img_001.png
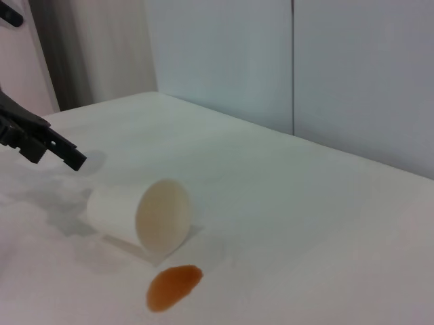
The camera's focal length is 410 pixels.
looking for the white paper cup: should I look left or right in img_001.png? Left.
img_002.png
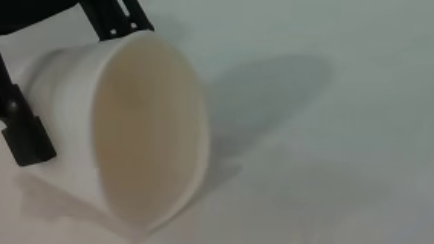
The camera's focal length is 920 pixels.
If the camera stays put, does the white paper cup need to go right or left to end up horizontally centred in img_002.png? Right.
